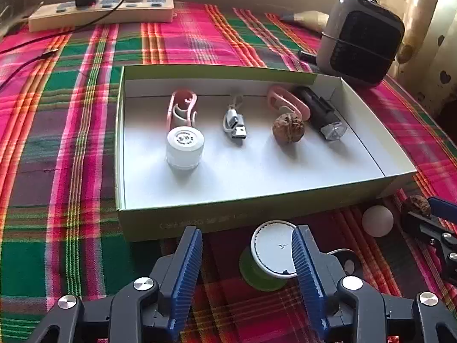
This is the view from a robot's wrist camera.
Q1. If the photo were a map with north at the top, would the white cap @ (182, 153) be south of the pink clip @ (280, 98)?
A1. Yes.

Q2. Reading the image from its top edge downward, does the white cap @ (182, 153) come after the pink clip @ (280, 98)?
A2. Yes.

Q3. Suppose wrapping paper unrolled sideways across the frame reached the pink clip @ (280, 98) first and the white cap @ (182, 153) second. Which edge, left or right, did it start at?
A3. Right.

Q4. Approaching the pink clip @ (280, 98) to sweep it apart from the white cap @ (182, 153): come at it from the left or right, in camera terms?
A4. Left.

